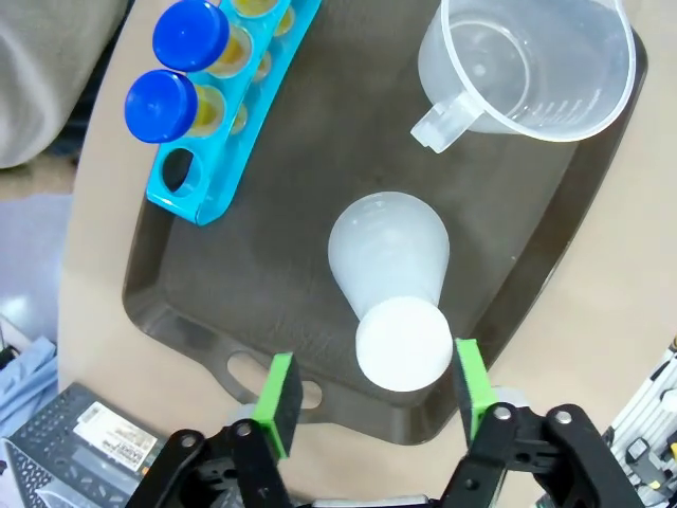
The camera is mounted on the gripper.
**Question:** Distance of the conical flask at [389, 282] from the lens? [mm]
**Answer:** ~168mm

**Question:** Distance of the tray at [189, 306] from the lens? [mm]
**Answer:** ~306mm

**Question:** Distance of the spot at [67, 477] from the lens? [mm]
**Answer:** ~247mm

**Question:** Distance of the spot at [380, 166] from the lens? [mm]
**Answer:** ~258mm

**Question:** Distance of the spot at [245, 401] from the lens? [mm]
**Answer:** ~291mm

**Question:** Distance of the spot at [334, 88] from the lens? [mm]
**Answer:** ~243mm

